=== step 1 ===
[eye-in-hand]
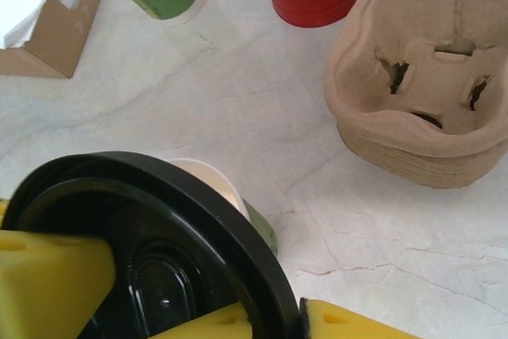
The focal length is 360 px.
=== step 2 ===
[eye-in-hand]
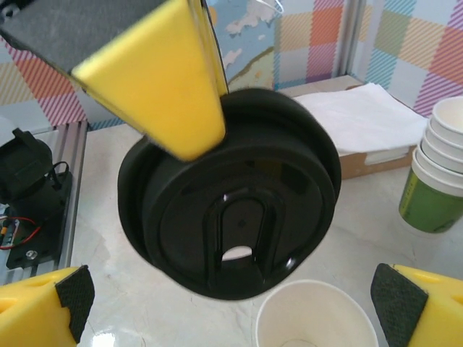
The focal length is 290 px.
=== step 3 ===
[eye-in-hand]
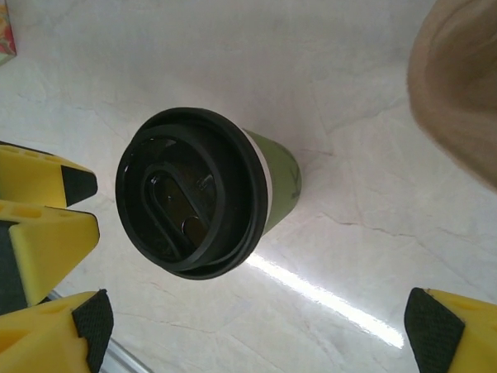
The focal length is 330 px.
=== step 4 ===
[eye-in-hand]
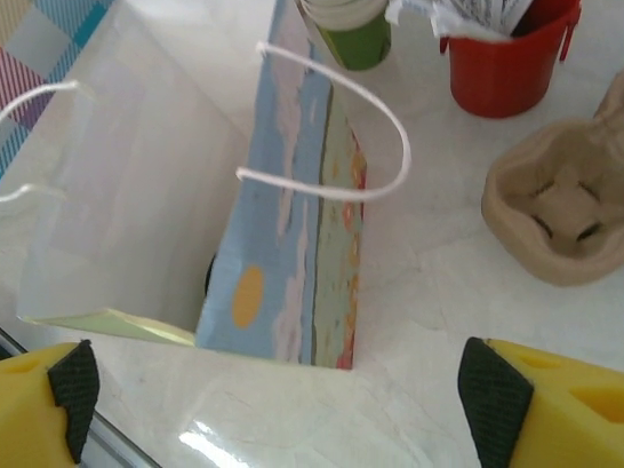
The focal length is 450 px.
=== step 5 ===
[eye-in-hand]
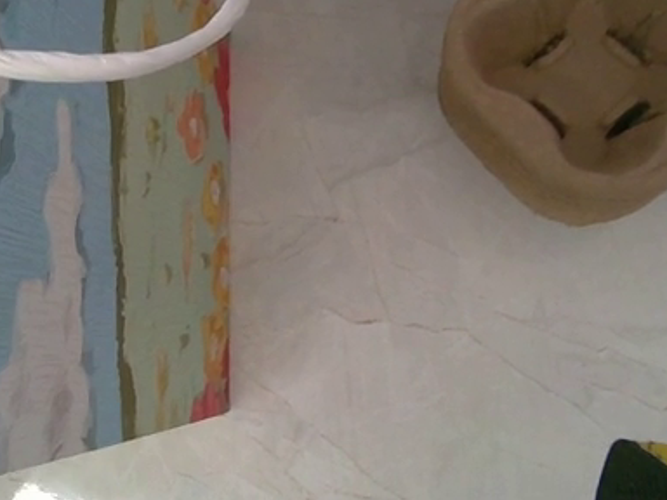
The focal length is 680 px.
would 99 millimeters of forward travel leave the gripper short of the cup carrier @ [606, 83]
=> yep
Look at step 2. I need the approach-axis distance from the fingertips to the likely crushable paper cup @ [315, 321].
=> 117 millimeters
